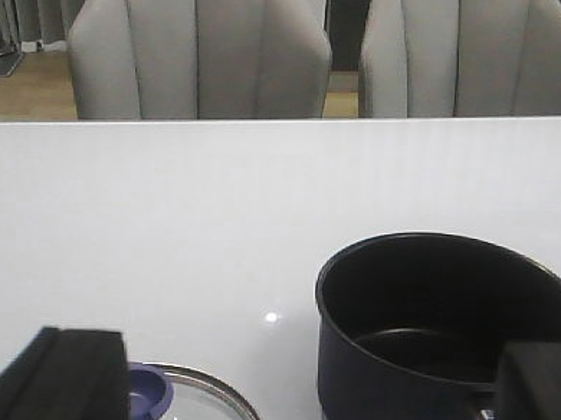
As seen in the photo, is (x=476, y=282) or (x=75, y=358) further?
(x=476, y=282)

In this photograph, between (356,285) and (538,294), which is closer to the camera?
(538,294)

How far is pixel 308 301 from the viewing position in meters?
0.58

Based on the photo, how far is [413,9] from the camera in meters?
1.39

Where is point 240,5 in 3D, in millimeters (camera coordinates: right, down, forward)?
(-75, -394, 1369)

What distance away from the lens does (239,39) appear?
1381 mm

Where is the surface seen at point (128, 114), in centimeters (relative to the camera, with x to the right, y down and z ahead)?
(-28.5, -18.0, 135.1)

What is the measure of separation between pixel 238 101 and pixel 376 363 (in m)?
1.08

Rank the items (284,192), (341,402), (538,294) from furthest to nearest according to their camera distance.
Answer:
(284,192) → (538,294) → (341,402)

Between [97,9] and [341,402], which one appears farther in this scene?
[97,9]

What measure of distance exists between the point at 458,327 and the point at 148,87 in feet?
3.23

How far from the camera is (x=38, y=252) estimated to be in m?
0.64

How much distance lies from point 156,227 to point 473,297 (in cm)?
32.1

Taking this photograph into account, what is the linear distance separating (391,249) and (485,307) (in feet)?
0.26

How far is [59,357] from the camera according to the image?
0.10m

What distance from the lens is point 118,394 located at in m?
0.10

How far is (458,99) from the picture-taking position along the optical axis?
1.46 meters

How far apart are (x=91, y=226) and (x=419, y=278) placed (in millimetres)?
332

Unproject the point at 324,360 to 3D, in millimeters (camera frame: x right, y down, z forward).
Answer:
(28, 95, 442)

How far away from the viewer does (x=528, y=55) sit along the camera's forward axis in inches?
55.42

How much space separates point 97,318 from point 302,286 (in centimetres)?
16.8

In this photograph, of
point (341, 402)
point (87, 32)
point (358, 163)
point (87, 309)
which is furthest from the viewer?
point (87, 32)

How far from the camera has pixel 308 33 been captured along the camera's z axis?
1328mm
